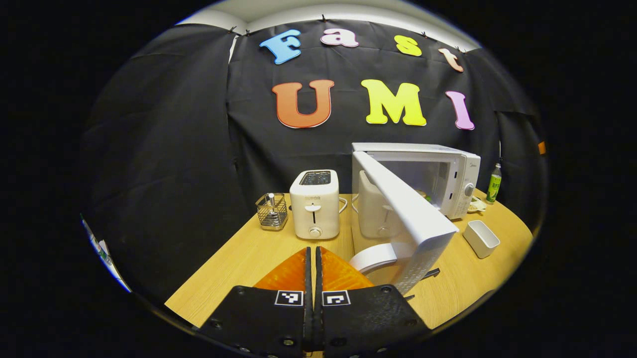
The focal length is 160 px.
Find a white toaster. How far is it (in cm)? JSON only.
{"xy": [315, 185], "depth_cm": 39.1}
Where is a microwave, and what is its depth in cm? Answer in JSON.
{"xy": [436, 168], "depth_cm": 43.2}
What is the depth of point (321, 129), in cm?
73.5
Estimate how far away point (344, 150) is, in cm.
76.0
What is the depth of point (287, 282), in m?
0.08
